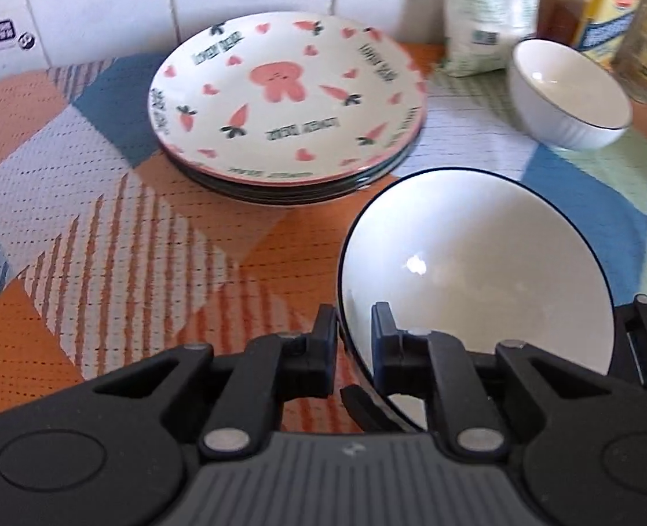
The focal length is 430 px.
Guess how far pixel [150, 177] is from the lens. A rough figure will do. approx. 0.30 m
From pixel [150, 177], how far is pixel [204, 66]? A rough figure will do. approx. 0.10 m
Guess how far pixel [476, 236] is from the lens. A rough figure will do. approx. 0.19 m
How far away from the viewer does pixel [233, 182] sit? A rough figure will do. approx. 0.24 m
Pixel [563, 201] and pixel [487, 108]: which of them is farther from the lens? pixel [487, 108]
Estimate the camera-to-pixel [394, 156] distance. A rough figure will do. approx. 0.26 m
